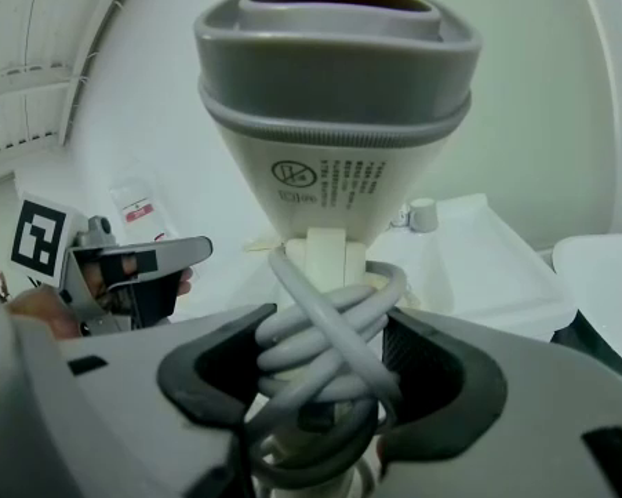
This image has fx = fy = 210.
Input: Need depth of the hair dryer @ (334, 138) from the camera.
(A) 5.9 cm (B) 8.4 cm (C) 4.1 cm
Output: C
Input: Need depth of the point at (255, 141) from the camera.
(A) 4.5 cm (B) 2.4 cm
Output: A
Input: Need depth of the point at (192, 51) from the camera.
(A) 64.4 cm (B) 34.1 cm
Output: A
